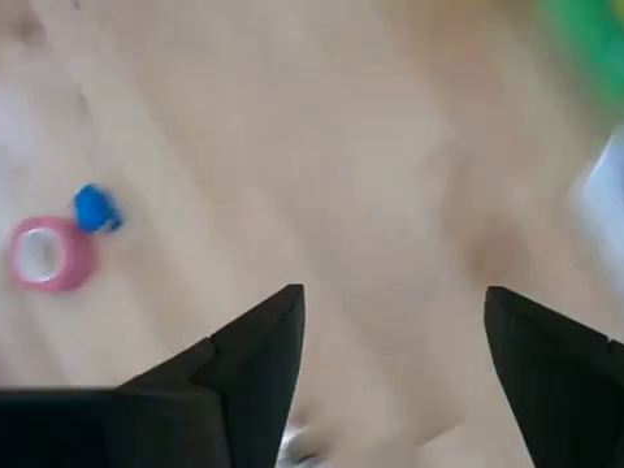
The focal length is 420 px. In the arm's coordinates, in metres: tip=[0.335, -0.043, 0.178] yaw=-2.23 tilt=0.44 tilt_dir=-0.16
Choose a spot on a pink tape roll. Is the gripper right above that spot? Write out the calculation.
Pink tape roll: pixel (51, 255)
Going straight down, the gripper lands at: (435, 263)
Gap right in the image ≈ -0.301 m
Gap up in the image ≈ 0.005 m
Image right, in the arm's axes = (cos(yaw), sin(yaw)) = (cos(-2.23), sin(-2.23)) = (-0.612, -0.790)
Image up, in the arm's axes = (-sin(yaw), cos(yaw)) = (0.790, -0.612)
Move = gap right * image right + gap up * image up = -0.301 * (-0.612, -0.790) + 0.005 * (0.790, -0.612) = (0.188, 0.235) m
New position = tip + move = (0.335, -0.043) + (0.188, 0.235) = (0.523, 0.192) m
Length of the move = sqrt(0.188^2 + 0.235^2) = 0.301 m
Lined up (within 0.02 m)? 0.301 >= 0.02, so no
